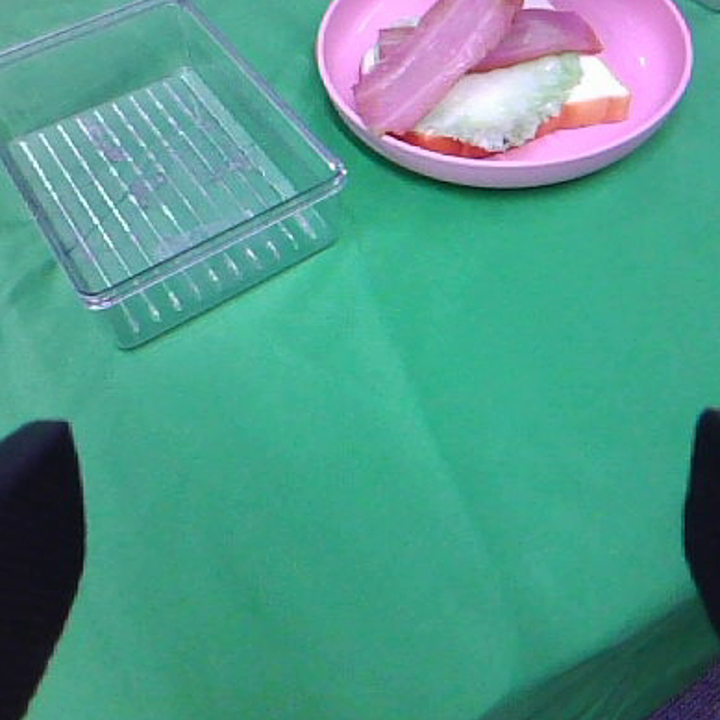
- Is the bacon strip @ (465, 24) to the gripper's left or to its right?
- right
- So how far away from us is the bacon strip @ (465, 24) in this picture?
- 0.473m
- As viewed from the wrist camera, by how much is the bacon strip @ (465, 24) above or below the gripper's line?
- 0.008m up
